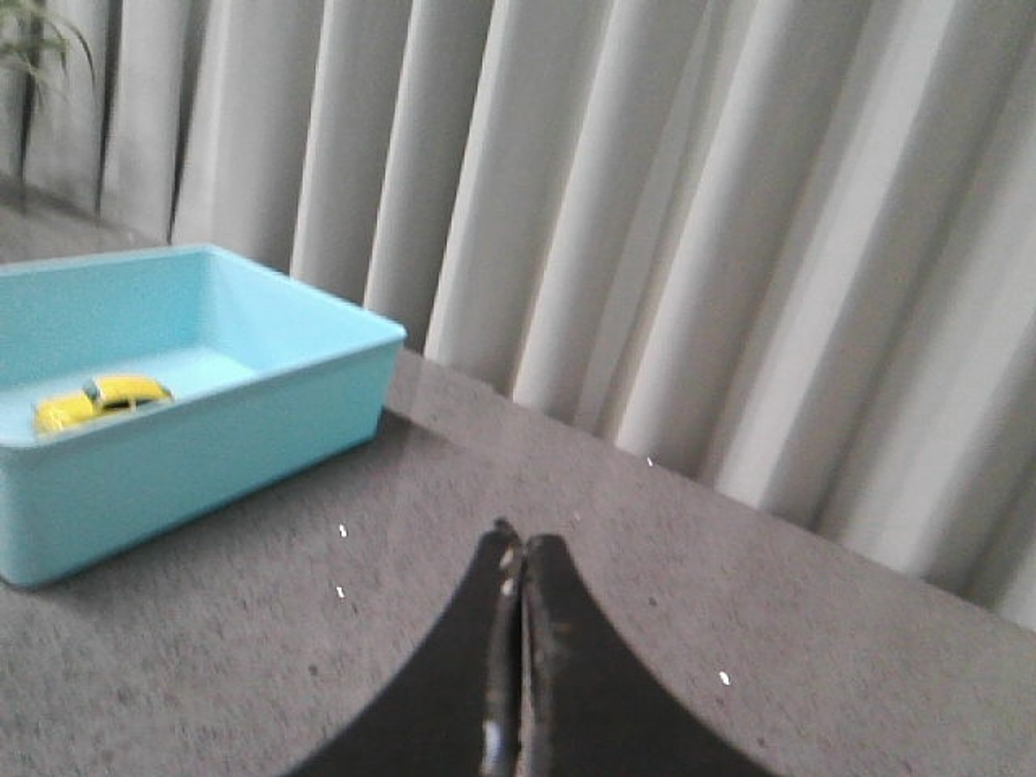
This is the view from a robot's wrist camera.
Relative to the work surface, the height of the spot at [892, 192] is 29.9 centimetres.
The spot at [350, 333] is 8.2 centimetres above the work surface.
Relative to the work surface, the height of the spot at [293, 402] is 7.2 centimetres.
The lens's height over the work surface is 33.0 centimetres.
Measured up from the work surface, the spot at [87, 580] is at 0.0 centimetres.
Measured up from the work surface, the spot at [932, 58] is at 39.2 centimetres.
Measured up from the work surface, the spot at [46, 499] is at 6.3 centimetres.
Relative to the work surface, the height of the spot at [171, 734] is 0.0 centimetres.
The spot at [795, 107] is 34.1 centimetres above the work surface.
